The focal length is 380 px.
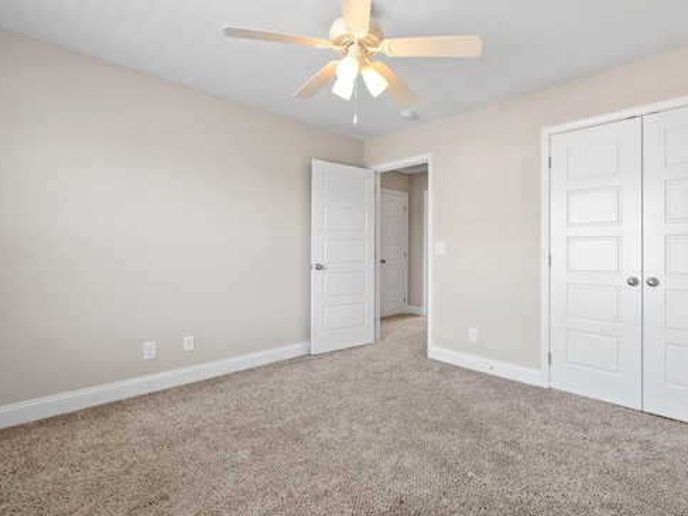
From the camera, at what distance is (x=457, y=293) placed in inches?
144

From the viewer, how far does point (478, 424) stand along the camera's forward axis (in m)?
2.40

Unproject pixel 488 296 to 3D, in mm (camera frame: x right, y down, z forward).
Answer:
(1353, 350, 3385)

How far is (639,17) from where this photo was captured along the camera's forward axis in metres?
1.93

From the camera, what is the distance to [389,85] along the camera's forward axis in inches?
80.6

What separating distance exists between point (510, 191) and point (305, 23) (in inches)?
83.0

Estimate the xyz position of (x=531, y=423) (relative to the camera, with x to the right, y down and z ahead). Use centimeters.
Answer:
(123, 107, 237)

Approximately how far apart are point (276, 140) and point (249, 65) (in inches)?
42.3

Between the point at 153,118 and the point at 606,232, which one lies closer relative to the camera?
the point at 606,232

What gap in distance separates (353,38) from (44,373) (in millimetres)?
2906

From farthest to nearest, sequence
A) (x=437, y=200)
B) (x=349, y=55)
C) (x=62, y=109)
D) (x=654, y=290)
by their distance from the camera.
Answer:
(x=437, y=200) → (x=62, y=109) → (x=654, y=290) → (x=349, y=55)

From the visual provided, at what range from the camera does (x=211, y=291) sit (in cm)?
353

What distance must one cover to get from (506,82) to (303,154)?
2.15 metres

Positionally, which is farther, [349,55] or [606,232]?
[606,232]

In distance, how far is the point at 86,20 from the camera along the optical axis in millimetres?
2407

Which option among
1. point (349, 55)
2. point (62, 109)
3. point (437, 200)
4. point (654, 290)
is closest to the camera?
point (349, 55)

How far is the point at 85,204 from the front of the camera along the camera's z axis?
290 cm

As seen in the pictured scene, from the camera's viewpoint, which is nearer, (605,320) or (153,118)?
(605,320)

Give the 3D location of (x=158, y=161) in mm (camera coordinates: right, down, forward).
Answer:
(-1464, -783, 3208)

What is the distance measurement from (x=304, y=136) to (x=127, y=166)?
1.71m

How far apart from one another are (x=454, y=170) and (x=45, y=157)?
322 cm

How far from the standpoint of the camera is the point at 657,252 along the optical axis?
235cm

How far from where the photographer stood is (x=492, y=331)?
3.35 meters
